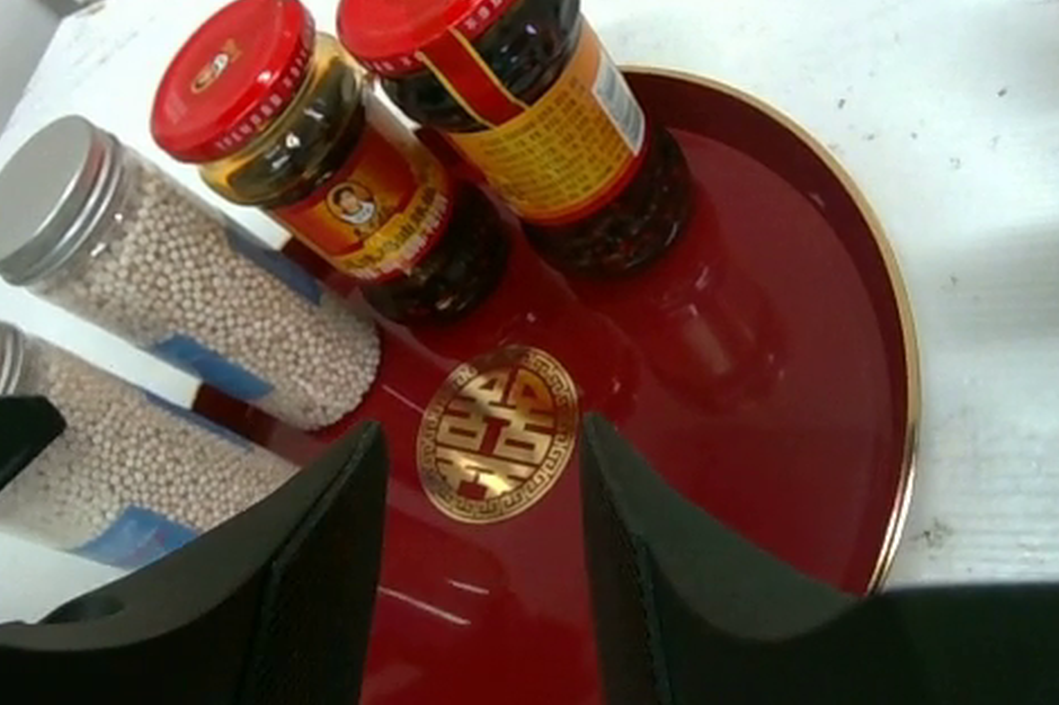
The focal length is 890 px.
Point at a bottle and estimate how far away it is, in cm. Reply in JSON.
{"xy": [264, 104], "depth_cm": 26.6}
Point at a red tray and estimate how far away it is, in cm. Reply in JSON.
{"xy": [755, 363], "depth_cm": 29.1}
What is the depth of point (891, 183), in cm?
29.9
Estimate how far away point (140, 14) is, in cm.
70.6
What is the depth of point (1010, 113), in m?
0.288
